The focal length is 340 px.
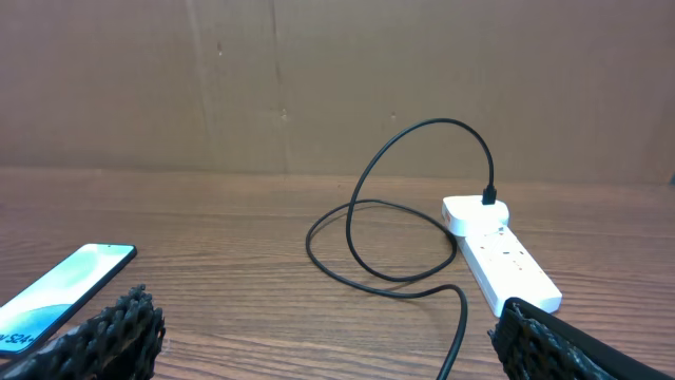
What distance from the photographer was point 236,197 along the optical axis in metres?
0.566

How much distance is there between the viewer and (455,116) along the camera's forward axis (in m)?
0.566

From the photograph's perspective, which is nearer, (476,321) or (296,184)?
(476,321)

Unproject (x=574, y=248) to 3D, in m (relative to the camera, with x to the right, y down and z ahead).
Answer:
(0.293, 0.074, 0.415)

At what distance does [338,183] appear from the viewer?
605 millimetres

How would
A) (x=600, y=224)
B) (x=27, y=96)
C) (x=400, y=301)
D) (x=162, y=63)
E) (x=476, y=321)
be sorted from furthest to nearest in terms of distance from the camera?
(x=27, y=96) → (x=162, y=63) → (x=600, y=224) → (x=400, y=301) → (x=476, y=321)

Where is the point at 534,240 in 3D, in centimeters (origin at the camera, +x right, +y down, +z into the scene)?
(25.4, 6.6, 43.3)

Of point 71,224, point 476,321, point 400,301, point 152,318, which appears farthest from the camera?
point 71,224

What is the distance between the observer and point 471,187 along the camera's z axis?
571 millimetres

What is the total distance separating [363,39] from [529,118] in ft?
0.974

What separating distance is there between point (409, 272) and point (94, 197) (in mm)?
541

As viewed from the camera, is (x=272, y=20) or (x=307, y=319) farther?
(x=272, y=20)

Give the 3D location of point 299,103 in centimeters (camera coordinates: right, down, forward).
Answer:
(-6.1, -14.6, 59.4)

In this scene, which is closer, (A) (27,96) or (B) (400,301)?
(B) (400,301)

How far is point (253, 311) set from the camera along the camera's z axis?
0.338m

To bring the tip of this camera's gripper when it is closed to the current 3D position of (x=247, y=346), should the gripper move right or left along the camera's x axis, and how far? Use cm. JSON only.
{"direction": "left", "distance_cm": 7.7}

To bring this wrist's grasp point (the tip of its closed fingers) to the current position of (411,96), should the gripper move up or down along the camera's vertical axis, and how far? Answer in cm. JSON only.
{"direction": "up", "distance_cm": 18.5}

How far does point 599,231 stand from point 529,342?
474 mm

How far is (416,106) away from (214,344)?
0.451 metres

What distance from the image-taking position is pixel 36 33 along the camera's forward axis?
609 mm

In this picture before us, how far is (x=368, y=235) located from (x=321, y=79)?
27.9cm

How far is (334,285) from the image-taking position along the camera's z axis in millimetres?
369

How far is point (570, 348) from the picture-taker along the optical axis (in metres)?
0.069

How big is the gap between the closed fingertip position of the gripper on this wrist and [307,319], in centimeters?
25.1

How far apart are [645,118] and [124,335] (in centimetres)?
71.1

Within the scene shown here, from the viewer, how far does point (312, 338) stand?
309 millimetres

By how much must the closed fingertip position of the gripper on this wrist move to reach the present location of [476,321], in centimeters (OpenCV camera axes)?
(13.3, 9.0, 22.4)
